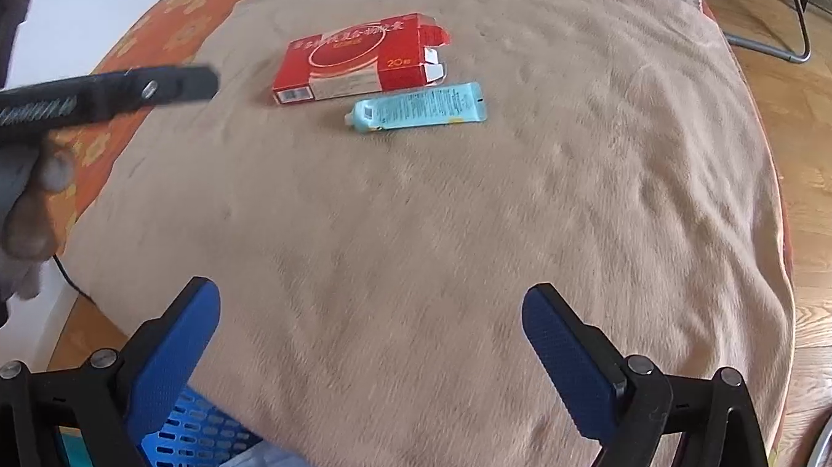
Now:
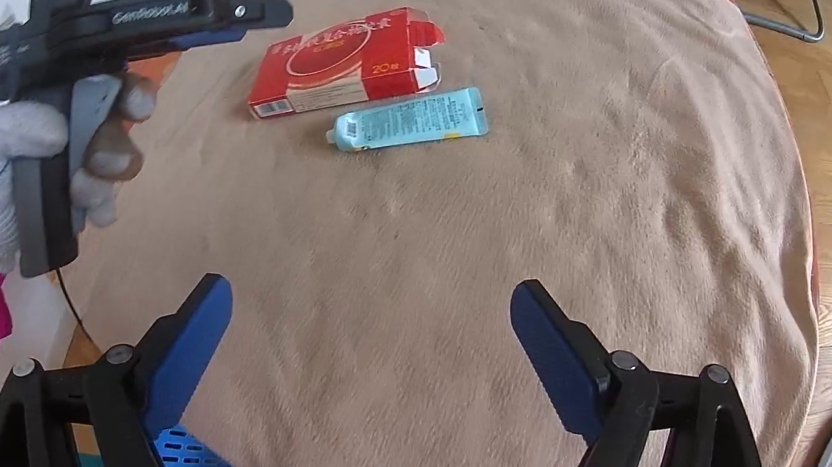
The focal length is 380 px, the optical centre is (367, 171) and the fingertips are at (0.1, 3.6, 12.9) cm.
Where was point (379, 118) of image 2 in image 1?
[392, 104]
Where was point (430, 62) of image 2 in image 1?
[437, 59]
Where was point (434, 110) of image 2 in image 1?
[440, 99]
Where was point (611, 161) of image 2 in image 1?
[593, 144]
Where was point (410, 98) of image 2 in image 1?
[419, 89]
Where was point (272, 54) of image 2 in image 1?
[295, 48]
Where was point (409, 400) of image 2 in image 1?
[419, 343]
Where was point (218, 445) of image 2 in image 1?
[227, 403]
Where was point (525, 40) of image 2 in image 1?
[521, 44]
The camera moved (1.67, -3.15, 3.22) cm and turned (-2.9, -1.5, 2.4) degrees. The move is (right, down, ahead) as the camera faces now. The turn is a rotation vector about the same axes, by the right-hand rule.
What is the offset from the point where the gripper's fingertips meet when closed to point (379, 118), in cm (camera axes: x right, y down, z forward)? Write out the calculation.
Match in image 1: (392, 104)
Lens distortion: small
Without the rotation = (392, 104) rotated by (2.9, 1.5, -2.4) degrees = (399, 83)
Parallax in y = 83 - 118 = -35 px
Pixels from centre = 83 - 171 = -88 px
Depth = (focal length * move down - pixels from centre * move ahead) / parallax = (380 * (-3.15) - (-88) * 3.22) / (-35) = (-1197 - (-283.36)) / (-35) = -913.64 / (-35) = 26.1 cm
Right of the camera = (x - centre x) * depth / focal length = (379 - 367) * 26.1 / 380 = 0.8 cm
Down from the camera = (y - centre y) * depth / focal length = (118 - 171) * 26.1 / 380 = -3.6 cm
Offset = (right, down, depth) - fingertips = (0.8, -3.6, 26.1) - (0.1, 3.6, 12.9) = (0.7, -7.2, 13.2) cm
Between the fingers? no
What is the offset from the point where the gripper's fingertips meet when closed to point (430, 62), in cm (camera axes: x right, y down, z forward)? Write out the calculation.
Match in image 1: (437, 59)
Lens distortion: small
Without the rotation = (437, 59) rotated by (2.9, 1.5, -2.4) degrees = (443, 34)
Parallax in y = 34 - 62 = -28 px
Pixels from centre = 34 - 171 = -137 px
Depth = (focal length * move down - pixels from centre * move ahead) / parallax = (380 * (-3.15) - (-137) * 3.22) / (-28) = (-1197 - (-441.14)) / (-28) = -755.86 / (-28) = 27.0 cm
Right of the camera ~ 4.7 cm
Down from the camera ~ -8.1 cm
Offset = (right, down, depth) - fingertips = (4.7, -8.1, 27.0) - (0.1, 3.6, 12.9) = (4.6, -11.7, 14.1) cm
Between the fingers? no
